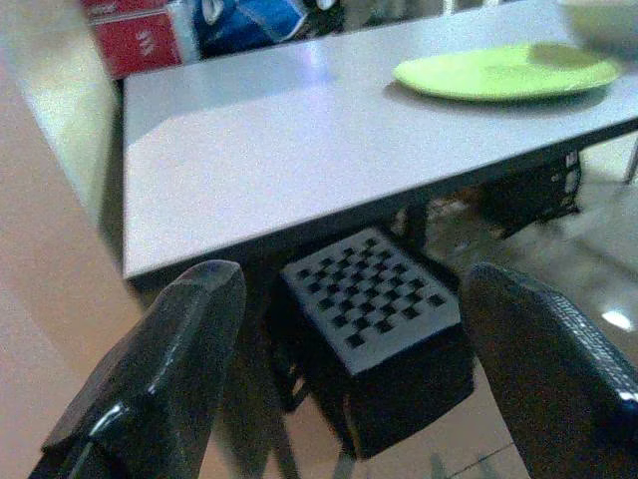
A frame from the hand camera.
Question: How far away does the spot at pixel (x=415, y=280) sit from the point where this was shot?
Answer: ~90.8cm.

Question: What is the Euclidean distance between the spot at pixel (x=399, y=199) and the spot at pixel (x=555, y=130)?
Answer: ~16.6cm.

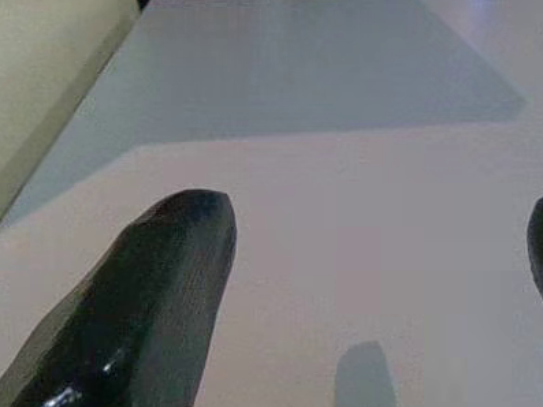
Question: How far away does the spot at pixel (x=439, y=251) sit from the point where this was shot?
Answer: ~23.6cm.

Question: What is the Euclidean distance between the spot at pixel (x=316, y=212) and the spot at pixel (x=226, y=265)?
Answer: ~16.7cm.

